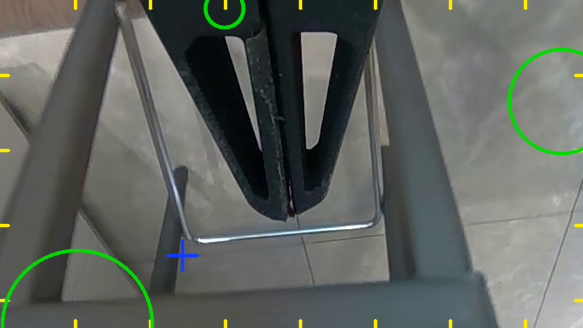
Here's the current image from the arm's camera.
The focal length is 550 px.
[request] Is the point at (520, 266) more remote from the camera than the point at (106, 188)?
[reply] yes
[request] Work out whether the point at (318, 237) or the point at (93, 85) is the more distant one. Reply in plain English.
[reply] I think the point at (318, 237).
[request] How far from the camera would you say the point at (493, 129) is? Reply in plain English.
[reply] Approximately 978mm.
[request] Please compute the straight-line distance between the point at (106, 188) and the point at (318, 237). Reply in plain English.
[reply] Around 443mm, point to point.
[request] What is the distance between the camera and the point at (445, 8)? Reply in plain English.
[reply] 807mm, roughly.
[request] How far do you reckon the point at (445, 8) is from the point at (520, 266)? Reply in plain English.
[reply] About 763mm.
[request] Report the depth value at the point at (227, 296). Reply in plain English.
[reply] The camera is 387mm from the point at (227, 296).
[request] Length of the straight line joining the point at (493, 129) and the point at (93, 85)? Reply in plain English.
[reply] About 696mm, straight-line.
